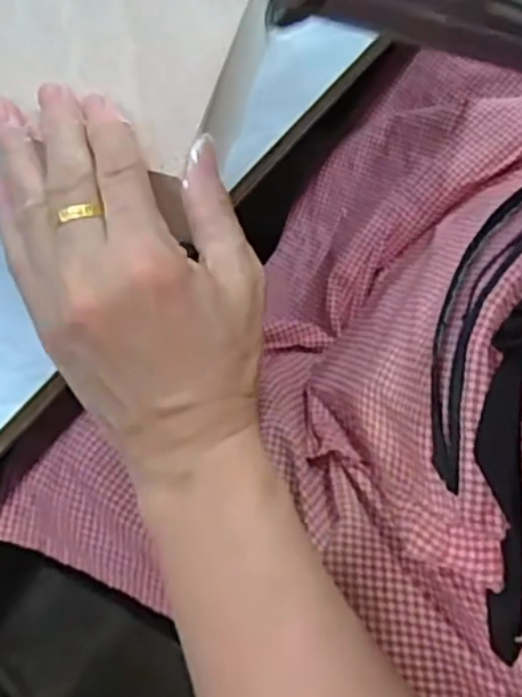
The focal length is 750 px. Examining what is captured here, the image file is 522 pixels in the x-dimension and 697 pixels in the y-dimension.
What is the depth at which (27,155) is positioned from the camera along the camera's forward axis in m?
0.300

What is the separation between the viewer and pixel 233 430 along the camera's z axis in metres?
0.303

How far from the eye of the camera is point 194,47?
324 mm

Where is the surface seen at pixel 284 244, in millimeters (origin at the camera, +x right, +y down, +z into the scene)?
(20, -87, 597)

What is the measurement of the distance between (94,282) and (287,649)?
0.136m

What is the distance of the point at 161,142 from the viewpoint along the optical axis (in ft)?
1.016

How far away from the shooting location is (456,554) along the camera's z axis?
1.124 ft

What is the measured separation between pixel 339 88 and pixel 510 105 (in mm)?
127

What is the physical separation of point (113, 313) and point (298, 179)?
1.132 ft

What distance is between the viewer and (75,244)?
28.3 centimetres

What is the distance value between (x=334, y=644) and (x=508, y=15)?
267mm

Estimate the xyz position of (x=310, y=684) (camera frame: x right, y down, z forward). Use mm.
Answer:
(16, 98, 259)

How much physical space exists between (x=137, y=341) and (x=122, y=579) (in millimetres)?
218

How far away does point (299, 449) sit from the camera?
425 millimetres

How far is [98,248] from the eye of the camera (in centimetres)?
28.0

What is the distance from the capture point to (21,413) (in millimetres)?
366

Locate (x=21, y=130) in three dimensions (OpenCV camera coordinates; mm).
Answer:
(-98, -90, 300)
